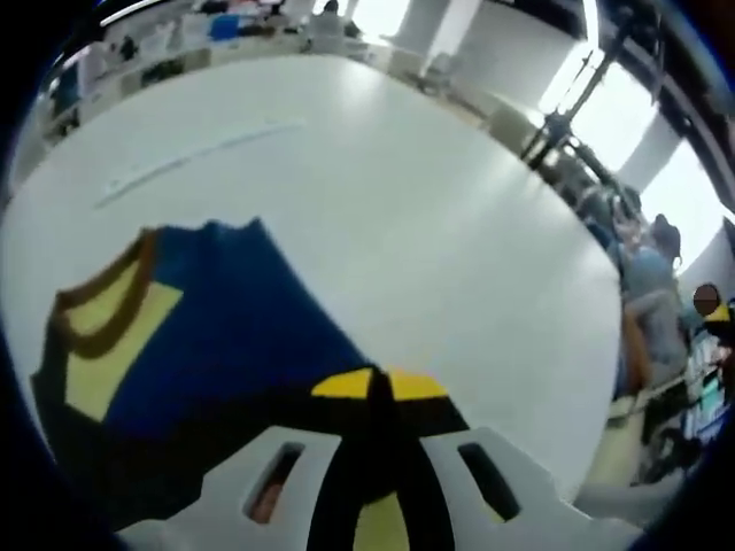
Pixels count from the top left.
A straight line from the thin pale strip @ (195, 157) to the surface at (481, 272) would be 33.3 cm long.
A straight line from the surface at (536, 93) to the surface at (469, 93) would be 129.3 cm long.
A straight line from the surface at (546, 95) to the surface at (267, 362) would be 485.6 cm long.
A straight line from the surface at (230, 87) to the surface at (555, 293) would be 65.8 cm long.
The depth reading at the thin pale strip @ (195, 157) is 20.0 cm.
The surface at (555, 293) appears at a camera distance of 23.9 cm.
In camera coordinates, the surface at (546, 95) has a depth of 257.6 cm.
